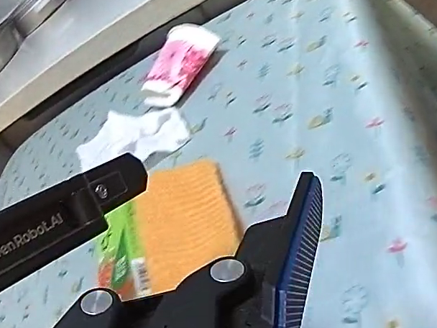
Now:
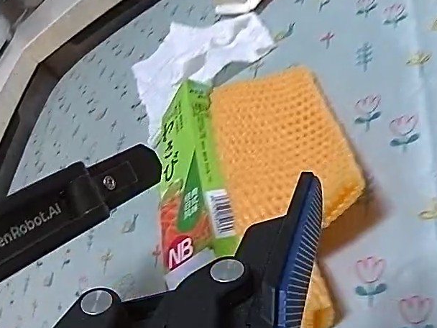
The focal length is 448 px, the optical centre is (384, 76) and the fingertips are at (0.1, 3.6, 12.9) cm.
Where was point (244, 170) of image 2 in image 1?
[158, 243]
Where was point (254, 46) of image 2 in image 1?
[174, 137]
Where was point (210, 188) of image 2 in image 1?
[134, 257]
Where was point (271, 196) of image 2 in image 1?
[175, 264]
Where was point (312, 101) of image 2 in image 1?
[213, 188]
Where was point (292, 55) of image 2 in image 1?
[202, 147]
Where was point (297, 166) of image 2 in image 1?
[195, 242]
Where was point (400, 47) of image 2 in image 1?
[283, 142]
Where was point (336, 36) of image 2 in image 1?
[237, 131]
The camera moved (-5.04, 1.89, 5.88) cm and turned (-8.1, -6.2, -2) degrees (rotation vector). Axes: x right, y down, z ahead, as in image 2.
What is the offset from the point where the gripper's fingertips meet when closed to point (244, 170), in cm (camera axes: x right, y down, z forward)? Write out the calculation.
In image 1: (158, 243)
Lens distortion: too large to triangulate
Depth by eye: about 21.3 cm
Right of the camera: about -7.0 cm
Down from the camera: about 4.7 cm
Offset = (right, down, depth) - fingertips = (-7.0, 4.7, 21.3) - (0.1, 3.6, 12.9) = (-7.1, 1.1, 8.4) cm
Between the fingers? no
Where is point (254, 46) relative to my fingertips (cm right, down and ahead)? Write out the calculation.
In image 1: (174, 137)
Lens distortion: too large to triangulate
Depth by eye: about 34.0 cm
Right of the camera: about -10.2 cm
Down from the camera: about -2.3 cm
Offset = (right, down, depth) - fingertips = (-10.2, -2.3, 34.0) - (0.1, 3.6, 12.9) = (-10.3, -5.9, 21.1) cm
Between the fingers? no
